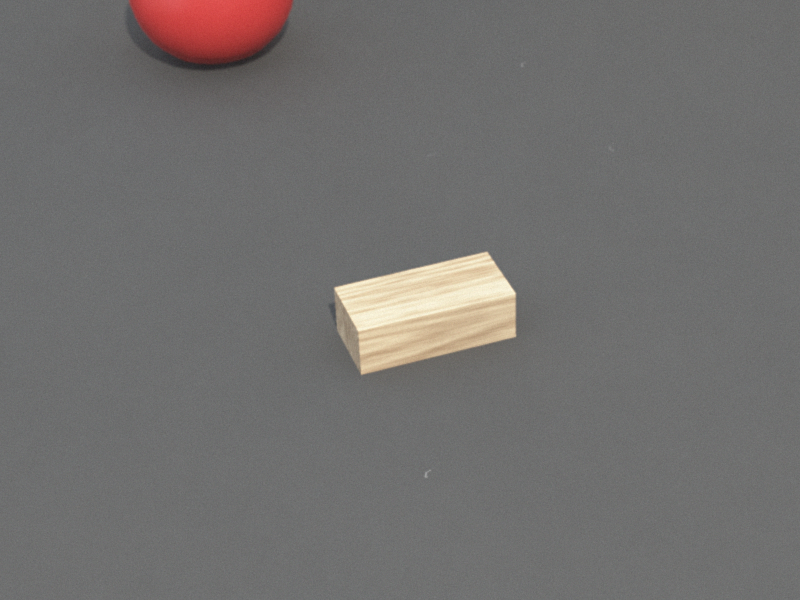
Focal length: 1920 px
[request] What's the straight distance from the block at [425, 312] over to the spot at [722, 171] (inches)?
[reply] roughly 5.7 inches
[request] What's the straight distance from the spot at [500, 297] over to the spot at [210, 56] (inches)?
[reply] roughly 7.6 inches
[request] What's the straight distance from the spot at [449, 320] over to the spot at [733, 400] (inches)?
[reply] roughly 3.5 inches
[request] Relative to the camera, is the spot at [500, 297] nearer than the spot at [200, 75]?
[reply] yep
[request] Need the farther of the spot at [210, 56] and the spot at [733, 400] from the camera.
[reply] the spot at [210, 56]
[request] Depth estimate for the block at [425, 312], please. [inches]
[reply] roughly 22.9 inches
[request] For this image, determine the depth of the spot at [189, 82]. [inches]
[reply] roughly 28.8 inches
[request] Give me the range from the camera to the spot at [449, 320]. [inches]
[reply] roughly 23.0 inches
